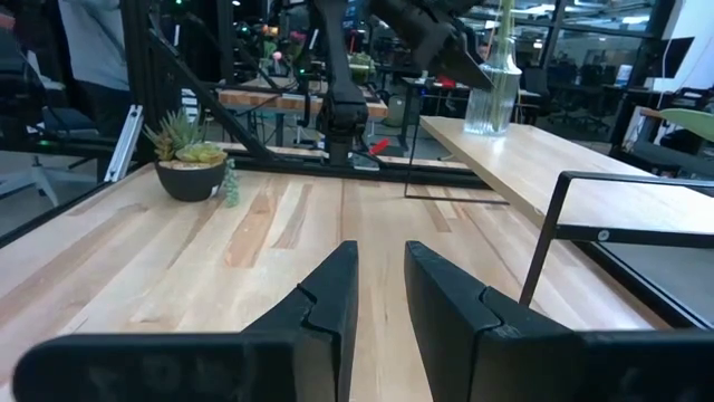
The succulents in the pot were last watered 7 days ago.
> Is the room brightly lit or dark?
Fairly brightly lit
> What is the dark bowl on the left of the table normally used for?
Holding plants
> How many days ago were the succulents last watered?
The succulents were last watered 7 days ago.
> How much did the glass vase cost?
I can't tell the vase's price from the photo.
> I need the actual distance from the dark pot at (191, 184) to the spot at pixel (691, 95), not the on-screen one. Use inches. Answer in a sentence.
distance from the dark pot at (191, 184) to the spot at pixel (691, 95) is roughly 160.1 inches
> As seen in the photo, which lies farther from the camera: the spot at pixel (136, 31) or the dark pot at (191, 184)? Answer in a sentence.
When the spot at pixel (136, 31) and the dark pot at (191, 184) are compared by camera distance, the farther is the spot at pixel (136, 31).
